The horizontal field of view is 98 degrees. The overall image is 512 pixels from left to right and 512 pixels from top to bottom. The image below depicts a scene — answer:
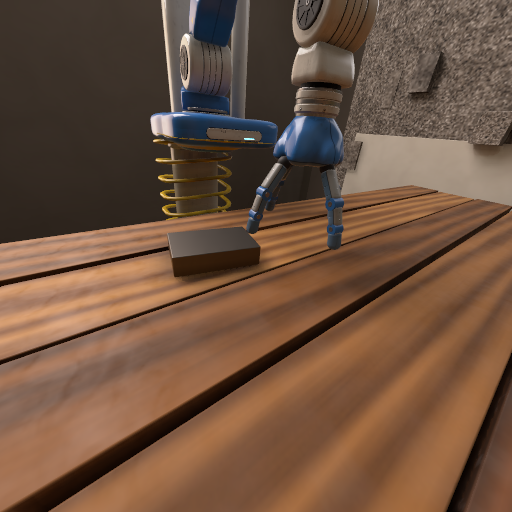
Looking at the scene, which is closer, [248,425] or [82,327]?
[248,425]

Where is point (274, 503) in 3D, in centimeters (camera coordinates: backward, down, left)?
(-14.0, 15.5, -1.2)

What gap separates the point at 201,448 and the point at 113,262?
0.301 m

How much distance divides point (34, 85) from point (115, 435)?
7.188 ft

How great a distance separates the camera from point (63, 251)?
1.194ft

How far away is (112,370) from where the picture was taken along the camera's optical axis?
0.655 ft

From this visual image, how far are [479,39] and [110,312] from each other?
178.3 centimetres

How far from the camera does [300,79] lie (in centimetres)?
27.8

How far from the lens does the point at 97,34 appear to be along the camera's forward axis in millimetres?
1480

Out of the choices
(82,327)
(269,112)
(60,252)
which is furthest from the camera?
(269,112)

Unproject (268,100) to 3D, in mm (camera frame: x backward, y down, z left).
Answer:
(-2370, -1656, -133)

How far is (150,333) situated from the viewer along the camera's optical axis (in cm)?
23.7

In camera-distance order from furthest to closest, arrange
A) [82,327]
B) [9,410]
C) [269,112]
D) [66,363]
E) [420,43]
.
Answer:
[269,112]
[420,43]
[82,327]
[66,363]
[9,410]

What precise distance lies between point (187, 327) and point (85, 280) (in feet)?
0.594

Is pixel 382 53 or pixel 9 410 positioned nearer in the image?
pixel 9 410

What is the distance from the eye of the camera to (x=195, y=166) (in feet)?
2.599

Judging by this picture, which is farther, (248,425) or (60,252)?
(60,252)

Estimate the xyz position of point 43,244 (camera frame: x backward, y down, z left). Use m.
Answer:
(-0.378, -0.020, 0.361)

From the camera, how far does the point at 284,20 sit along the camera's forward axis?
2113 millimetres

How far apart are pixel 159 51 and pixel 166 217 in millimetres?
1318

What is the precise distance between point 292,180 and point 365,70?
65.53 inches

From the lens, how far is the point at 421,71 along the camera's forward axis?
1187 mm

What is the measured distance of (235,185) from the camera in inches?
102.07
